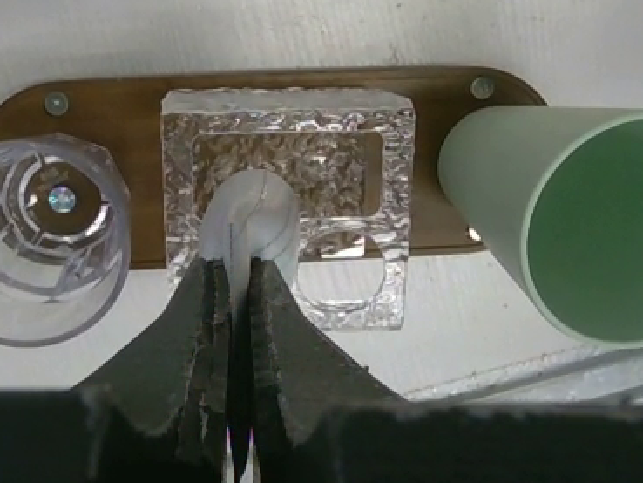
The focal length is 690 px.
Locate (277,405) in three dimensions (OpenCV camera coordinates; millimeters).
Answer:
(-5, 17, 73)

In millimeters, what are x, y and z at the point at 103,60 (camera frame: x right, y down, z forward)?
(-115, -96, 345)

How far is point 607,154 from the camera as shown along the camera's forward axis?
31.2 centimetres

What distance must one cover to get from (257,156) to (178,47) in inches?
4.66

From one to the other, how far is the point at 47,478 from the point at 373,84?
0.34m

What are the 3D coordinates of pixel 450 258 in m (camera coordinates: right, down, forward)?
(0.074, 0.010, 0.414)

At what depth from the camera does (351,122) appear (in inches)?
10.63

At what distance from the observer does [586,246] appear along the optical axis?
323 mm

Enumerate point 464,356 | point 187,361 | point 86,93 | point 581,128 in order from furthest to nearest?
point 464,356 > point 86,93 > point 581,128 > point 187,361

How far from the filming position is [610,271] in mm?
303

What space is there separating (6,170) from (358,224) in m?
0.18

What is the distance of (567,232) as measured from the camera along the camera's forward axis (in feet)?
1.12

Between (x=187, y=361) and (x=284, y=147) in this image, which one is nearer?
(x=187, y=361)

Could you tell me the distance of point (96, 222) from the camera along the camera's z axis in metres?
0.34

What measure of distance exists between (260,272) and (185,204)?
148 millimetres

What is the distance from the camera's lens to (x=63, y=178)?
0.33m

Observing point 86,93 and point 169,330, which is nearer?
point 169,330

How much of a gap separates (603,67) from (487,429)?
40.3 cm

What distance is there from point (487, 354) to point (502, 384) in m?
0.03

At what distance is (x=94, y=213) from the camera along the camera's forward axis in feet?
1.11

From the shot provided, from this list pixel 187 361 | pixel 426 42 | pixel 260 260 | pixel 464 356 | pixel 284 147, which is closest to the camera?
pixel 187 361

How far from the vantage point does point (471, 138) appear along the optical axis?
327 mm

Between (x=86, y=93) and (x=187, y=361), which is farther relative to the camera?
(x=86, y=93)
